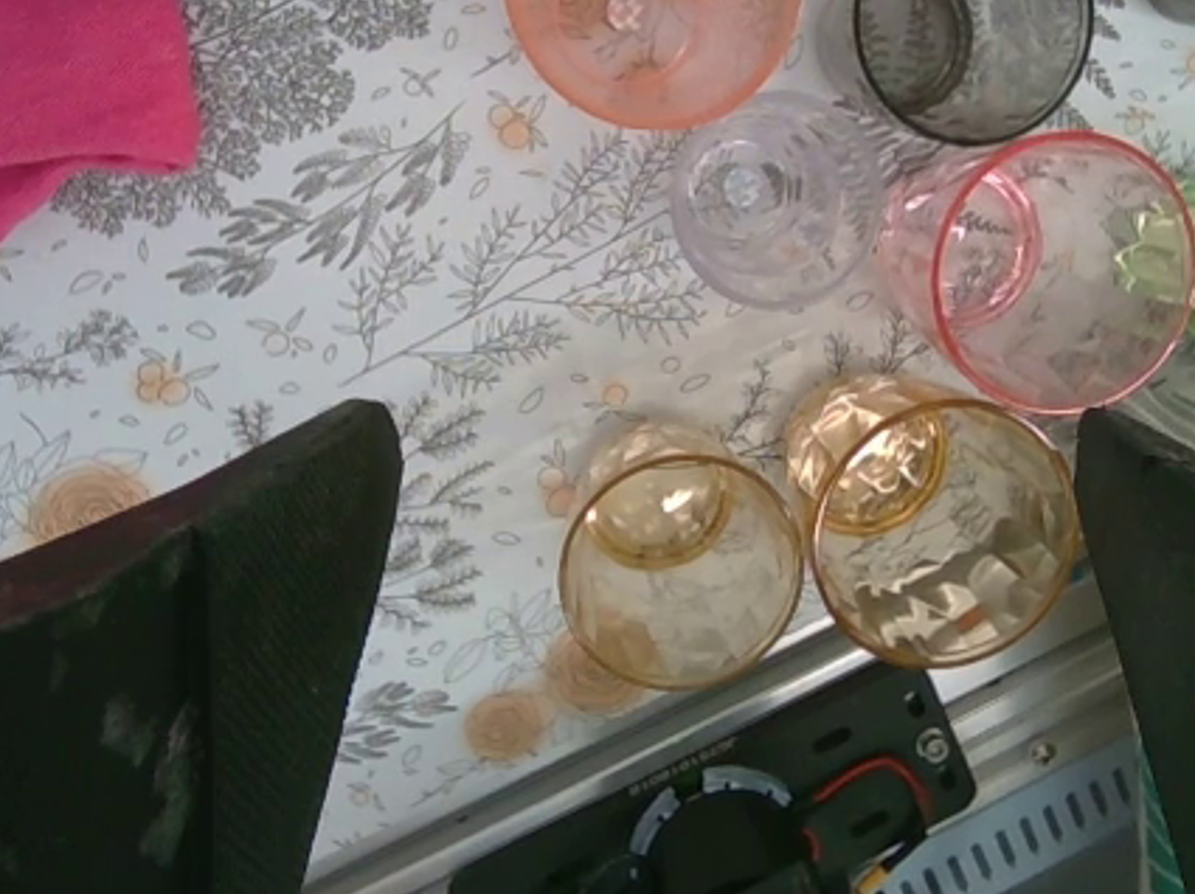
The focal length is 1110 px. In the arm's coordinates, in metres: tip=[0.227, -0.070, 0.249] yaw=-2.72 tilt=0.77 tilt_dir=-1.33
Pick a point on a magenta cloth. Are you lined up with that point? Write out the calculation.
Magenta cloth: pixel (12, 54)
Where the gripper would land, going straight down: (621, 263)
Error right in the picture: about -0.177 m
Error up in the picture: about 0.067 m
Picture right, in the arm's axes = (cos(yaw), sin(yaw)) = (cos(-2.72), sin(-2.72)) = (-0.912, -0.409)
Picture up, in the arm's axes = (-sin(yaw), cos(yaw)) = (0.409, -0.912)
Move = error right * picture right + error up * picture up = -0.177 * (-0.912, -0.409) + 0.067 * (0.409, -0.912) = (0.189, 0.011) m
Target = tip + move = (0.227, -0.070) + (0.189, 0.011) = (0.416, -0.059) m
Length of the move = sqrt(0.189^2 + 0.011^2) = 0.189 m
Lined up (within 0.02 m)? 0.189 >= 0.02, so no
